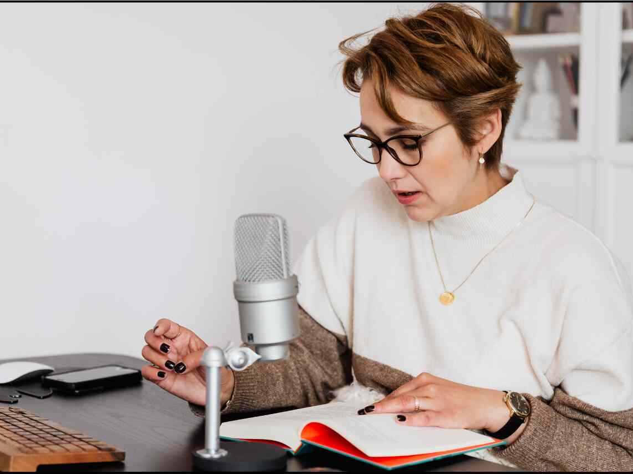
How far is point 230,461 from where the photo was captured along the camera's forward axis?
3.42 feet

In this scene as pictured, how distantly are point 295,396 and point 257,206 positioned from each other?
4.25 feet

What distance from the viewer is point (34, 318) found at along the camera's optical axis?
2.36 metres

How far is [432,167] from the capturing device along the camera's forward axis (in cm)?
158

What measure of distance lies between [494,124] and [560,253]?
299 millimetres

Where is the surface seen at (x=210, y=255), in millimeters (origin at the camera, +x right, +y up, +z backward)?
(-344, -59, -2782)

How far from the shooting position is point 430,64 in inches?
60.8

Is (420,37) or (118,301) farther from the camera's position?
(118,301)

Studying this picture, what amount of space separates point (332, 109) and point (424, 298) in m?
1.52

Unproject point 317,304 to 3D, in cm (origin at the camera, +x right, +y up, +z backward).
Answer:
(0, -14, -177)

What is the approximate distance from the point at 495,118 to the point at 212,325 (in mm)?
1459

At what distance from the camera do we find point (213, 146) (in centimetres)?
271

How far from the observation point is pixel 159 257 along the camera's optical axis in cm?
267

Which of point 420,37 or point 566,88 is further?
point 566,88

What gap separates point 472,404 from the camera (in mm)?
1316

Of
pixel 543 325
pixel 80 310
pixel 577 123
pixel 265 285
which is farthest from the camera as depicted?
pixel 577 123

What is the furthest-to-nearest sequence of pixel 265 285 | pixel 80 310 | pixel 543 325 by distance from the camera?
pixel 80 310 > pixel 543 325 > pixel 265 285

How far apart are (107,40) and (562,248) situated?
1.49 metres

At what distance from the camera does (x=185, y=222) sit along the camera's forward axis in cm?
271

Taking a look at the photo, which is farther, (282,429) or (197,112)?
(197,112)

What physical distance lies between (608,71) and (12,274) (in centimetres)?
219

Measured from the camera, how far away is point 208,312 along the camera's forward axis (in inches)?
111

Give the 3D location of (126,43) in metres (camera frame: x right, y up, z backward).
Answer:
(-0.55, 0.56, -2.47)
